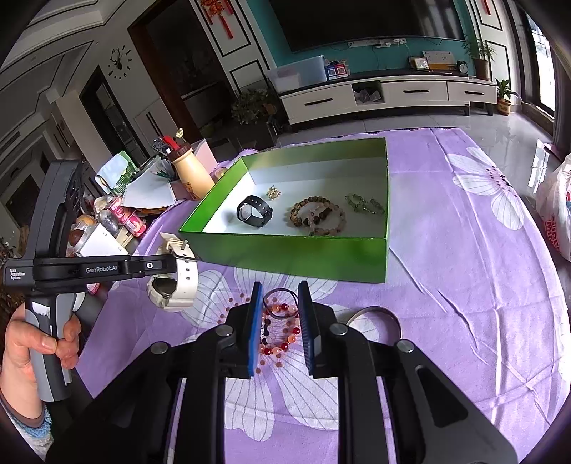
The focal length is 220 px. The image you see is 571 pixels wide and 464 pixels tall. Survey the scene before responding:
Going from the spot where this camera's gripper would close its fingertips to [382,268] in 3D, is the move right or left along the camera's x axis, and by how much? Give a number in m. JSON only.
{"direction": "right", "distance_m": 0.096}

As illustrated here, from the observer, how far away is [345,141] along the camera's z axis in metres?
0.313

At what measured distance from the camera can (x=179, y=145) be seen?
46.4 centimetres

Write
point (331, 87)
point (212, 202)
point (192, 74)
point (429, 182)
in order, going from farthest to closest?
point (192, 74) > point (331, 87) > point (212, 202) > point (429, 182)

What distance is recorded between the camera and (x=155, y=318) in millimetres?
291

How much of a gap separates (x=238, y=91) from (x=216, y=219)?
2066 mm

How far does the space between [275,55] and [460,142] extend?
1.937 metres

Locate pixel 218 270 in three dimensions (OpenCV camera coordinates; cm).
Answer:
(-9.7, 5.7, 32.2)

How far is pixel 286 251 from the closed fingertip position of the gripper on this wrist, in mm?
101

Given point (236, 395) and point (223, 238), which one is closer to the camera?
point (236, 395)

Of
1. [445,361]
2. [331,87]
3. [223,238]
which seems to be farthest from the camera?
[331,87]

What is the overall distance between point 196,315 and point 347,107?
5.977 ft

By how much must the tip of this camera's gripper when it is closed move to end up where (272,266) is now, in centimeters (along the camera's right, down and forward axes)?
(-1.2, 0.5, 13.8)

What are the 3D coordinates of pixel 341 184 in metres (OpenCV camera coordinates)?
(0.100, -0.081, 0.355)

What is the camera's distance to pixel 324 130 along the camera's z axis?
1.688m

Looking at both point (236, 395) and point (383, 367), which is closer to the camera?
point (383, 367)

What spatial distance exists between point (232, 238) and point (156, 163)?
19.77 inches

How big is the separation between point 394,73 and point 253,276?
1.896 meters

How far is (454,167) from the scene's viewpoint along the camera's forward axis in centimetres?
28.8

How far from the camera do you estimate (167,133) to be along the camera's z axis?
2388mm

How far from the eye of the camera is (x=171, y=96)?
2.090m

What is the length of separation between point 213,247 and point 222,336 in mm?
229

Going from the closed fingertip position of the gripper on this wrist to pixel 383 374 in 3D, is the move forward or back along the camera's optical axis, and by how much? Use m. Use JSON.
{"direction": "back", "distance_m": 0.070}

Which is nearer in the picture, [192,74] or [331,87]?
[331,87]

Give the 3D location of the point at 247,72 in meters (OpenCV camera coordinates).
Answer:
(-0.329, -1.543, 1.690)

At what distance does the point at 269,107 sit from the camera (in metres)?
1.761

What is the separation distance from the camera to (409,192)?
0.958 ft
